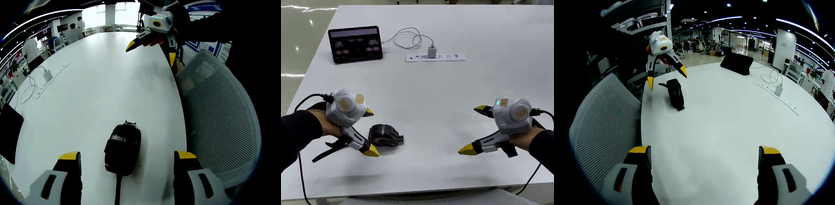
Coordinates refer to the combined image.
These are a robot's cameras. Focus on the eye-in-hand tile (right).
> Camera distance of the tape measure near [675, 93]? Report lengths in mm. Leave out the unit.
285
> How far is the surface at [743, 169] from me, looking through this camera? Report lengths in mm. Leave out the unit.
149
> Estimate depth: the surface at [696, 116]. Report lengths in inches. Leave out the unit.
11
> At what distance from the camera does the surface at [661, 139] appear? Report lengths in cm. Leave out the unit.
22
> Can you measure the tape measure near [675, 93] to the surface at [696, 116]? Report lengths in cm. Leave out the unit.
10
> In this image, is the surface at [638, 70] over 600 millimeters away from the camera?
yes
